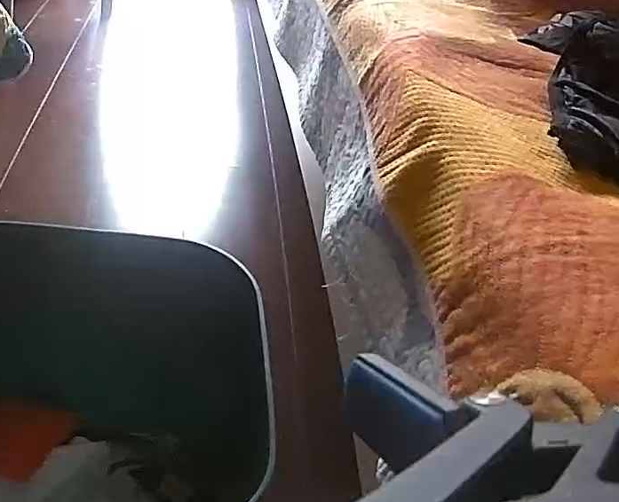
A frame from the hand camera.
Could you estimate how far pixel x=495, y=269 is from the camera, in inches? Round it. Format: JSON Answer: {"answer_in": 12}
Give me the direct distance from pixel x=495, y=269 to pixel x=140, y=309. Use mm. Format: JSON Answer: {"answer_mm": 238}
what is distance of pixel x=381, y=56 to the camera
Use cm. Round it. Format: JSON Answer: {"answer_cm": 51}
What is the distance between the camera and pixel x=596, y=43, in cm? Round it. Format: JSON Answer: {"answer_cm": 44}
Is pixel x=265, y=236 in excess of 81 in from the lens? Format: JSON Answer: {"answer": false}
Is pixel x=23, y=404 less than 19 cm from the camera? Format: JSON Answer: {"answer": false}
